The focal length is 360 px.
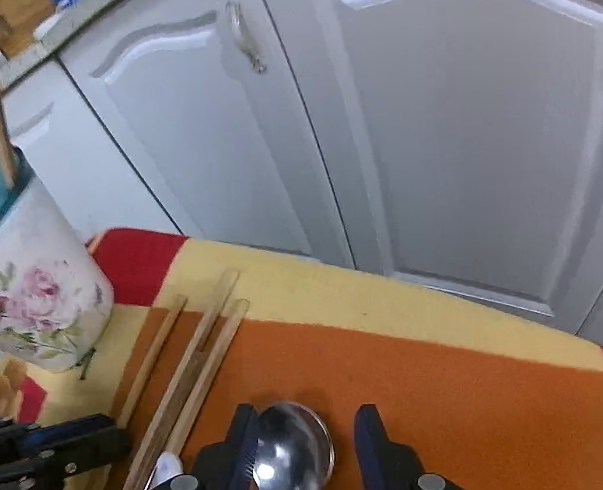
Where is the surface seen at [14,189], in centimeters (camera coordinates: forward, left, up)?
(15.9, 16.3, 4.3)

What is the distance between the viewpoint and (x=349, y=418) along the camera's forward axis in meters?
0.136

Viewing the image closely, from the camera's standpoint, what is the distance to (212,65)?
450 mm

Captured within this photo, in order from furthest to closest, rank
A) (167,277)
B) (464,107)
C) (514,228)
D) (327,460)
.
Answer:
(514,228) → (464,107) → (167,277) → (327,460)

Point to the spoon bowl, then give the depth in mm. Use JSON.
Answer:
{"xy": [296, 453], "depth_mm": 113}

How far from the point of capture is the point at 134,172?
73.5 cm

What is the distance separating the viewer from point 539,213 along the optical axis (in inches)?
15.74

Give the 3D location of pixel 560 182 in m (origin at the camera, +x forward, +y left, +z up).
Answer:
(0.350, -0.307, 0.094)

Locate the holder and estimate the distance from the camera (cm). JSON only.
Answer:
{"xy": [27, 301], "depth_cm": 17.0}

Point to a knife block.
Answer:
[27, 4]

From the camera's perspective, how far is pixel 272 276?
0.206 meters

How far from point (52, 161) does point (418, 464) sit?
734 millimetres

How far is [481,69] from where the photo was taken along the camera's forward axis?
0.309 m

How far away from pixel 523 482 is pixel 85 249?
0.289m

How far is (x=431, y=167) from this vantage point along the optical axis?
0.440 meters

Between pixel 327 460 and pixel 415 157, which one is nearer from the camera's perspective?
pixel 327 460

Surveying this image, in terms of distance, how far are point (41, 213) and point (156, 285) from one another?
97mm

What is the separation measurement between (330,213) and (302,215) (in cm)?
5.8

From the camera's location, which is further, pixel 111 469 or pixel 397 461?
pixel 111 469

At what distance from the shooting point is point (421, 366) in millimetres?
143
